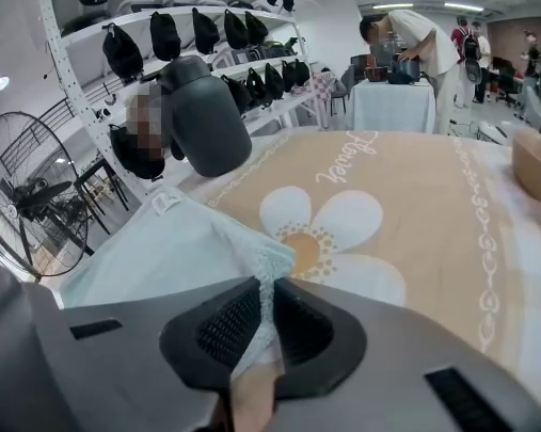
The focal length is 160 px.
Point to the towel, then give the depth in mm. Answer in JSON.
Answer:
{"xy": [165, 246], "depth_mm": 175}

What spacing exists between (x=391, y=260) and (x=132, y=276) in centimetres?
27.5

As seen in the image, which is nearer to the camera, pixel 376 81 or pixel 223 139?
pixel 223 139

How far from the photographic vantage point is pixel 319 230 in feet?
0.484

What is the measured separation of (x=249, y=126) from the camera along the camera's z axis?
3.123ft

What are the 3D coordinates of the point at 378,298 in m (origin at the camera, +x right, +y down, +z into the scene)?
(0.073, 0.058, 0.093)

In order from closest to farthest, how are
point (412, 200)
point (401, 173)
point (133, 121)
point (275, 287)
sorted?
point (275, 287), point (412, 200), point (401, 173), point (133, 121)

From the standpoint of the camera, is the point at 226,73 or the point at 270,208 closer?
the point at 270,208

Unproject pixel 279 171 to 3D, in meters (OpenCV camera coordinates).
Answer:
(0.014, -0.070, 0.243)

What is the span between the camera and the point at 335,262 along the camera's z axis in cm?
12.2

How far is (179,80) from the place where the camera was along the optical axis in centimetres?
18.1

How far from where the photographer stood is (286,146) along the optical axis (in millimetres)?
297

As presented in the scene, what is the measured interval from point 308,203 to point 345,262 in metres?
0.079

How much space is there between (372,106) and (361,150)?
1.319 m

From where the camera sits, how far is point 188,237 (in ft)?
0.562

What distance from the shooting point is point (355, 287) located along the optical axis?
4.11 inches

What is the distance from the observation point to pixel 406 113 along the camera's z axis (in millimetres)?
868

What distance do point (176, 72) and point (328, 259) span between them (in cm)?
33.0
